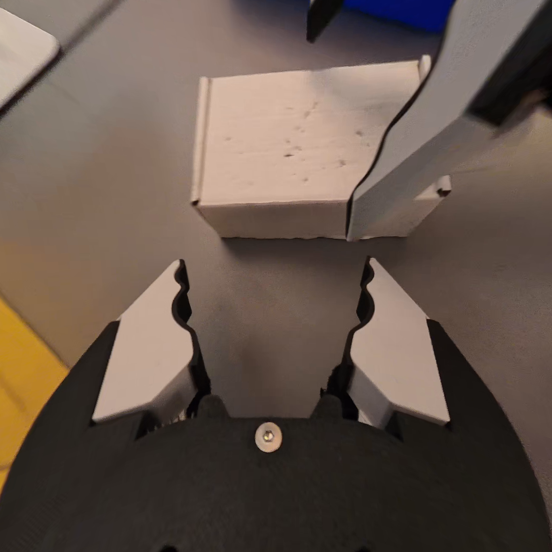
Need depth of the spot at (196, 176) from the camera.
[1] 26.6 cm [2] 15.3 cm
2
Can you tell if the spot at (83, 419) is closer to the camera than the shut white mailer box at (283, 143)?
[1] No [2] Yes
2
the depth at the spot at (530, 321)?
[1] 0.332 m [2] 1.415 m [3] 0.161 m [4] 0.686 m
3
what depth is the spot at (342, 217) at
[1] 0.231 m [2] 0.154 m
2
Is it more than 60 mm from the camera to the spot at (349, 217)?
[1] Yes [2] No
1
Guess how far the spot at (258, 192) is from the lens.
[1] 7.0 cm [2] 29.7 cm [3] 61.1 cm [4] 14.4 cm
4
